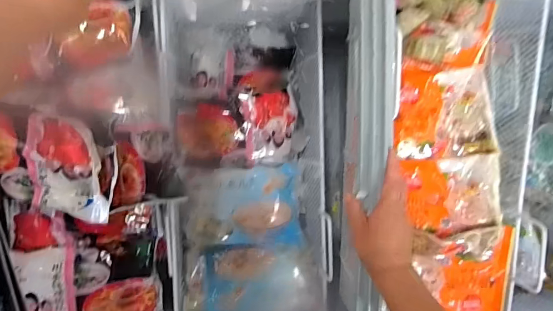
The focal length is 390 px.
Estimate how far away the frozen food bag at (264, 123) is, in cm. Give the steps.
Endpoints: (271, 92), (271, 165)
Actual size ≈ 13.5 cm
Size in the image = 165 - 92 = 73 px
Depth = focal length × actual size / size in the image = 390 × 13.5 / 73 = 72.1 cm
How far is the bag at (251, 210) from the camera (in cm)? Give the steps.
Endpoints: (187, 206), (299, 206)
Actual size ≈ 20.9 cm
Size in the image = 299 - 187 = 112 px
Depth = focal length × actual size / size in the image = 390 × 20.9 / 112 = 72.8 cm
